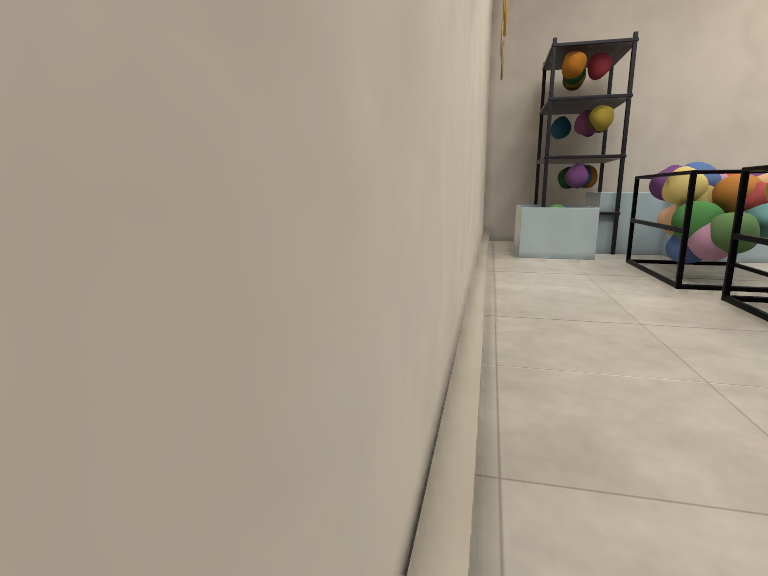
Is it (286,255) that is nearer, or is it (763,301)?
(286,255)

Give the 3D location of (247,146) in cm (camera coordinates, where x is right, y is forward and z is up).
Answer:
(-3.7, 12.2, 3.9)

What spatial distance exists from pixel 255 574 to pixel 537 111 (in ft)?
14.322

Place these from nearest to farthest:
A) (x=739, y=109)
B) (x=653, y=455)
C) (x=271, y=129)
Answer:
(x=271, y=129) < (x=653, y=455) < (x=739, y=109)

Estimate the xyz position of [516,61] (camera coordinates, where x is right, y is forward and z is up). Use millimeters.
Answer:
(1152, 3895, 1969)

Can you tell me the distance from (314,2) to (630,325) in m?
1.669

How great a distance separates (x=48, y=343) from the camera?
0.069 metres

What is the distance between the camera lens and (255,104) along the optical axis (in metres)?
0.125

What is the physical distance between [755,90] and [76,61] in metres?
4.838

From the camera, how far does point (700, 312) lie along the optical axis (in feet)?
5.654

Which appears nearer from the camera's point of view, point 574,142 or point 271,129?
point 271,129

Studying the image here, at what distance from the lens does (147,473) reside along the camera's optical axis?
9.1 cm

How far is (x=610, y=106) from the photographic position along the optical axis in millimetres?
3406

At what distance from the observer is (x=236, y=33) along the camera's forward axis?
11.4 cm

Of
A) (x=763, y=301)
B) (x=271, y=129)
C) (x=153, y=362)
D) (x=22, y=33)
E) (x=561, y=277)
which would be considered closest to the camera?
(x=22, y=33)

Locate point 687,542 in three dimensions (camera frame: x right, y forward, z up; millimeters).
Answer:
(403, 595, -338)

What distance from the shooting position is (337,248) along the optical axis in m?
0.198

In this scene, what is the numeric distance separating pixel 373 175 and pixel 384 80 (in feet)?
0.205

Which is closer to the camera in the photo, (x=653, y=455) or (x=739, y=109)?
(x=653, y=455)

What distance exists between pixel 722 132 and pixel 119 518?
15.530 feet

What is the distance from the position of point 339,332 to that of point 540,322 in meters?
1.510

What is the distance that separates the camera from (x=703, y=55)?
358.2 centimetres

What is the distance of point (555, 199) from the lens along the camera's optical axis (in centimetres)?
405.0
